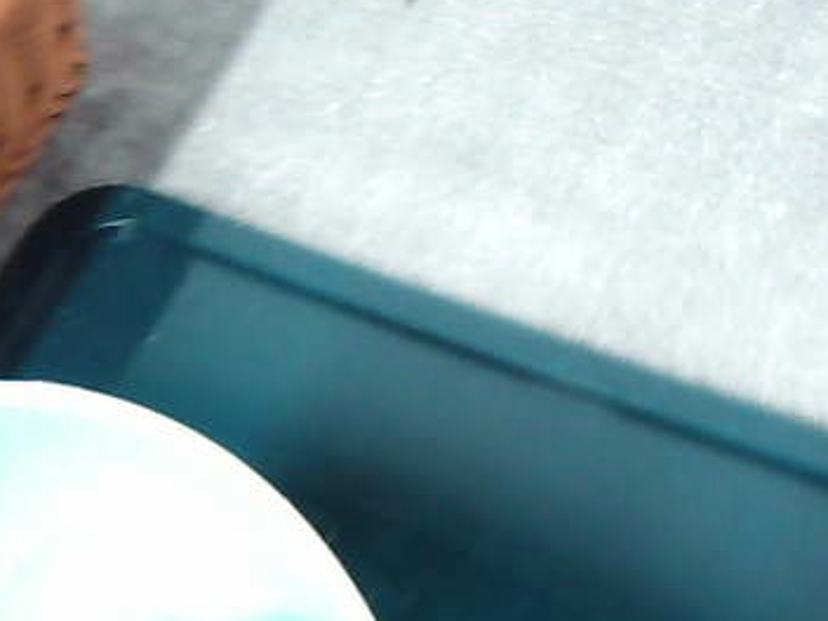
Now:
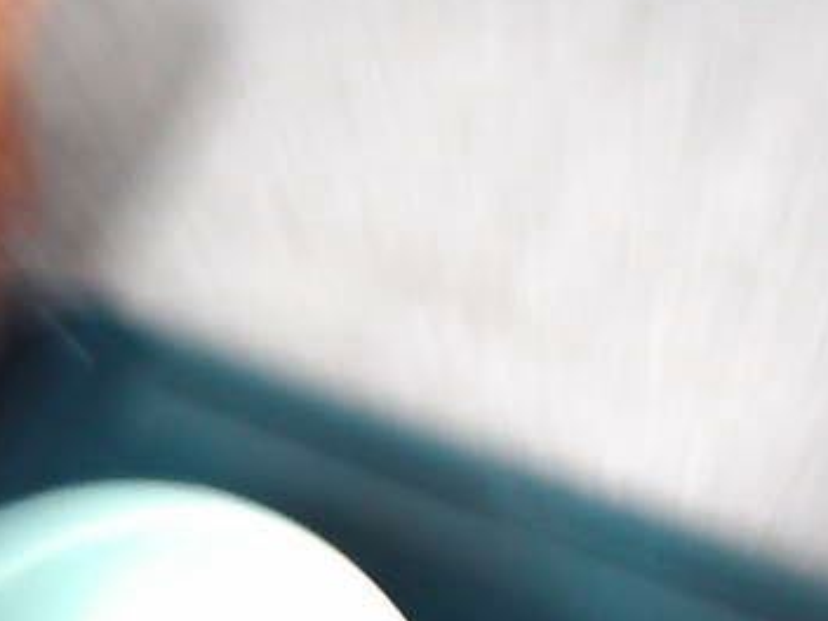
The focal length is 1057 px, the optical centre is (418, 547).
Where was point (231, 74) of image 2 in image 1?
out of view
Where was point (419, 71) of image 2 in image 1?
out of view
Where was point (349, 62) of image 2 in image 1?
out of view
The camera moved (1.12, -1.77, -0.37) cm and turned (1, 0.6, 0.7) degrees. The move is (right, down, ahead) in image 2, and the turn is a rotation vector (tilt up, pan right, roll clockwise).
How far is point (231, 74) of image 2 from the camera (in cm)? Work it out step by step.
Match in image 1: out of view, so can't triangulate
Depth by eye ≈ 29.1 cm
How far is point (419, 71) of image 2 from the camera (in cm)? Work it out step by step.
Match in image 1: out of view, so can't triangulate
Depth by eye ≈ 28.3 cm
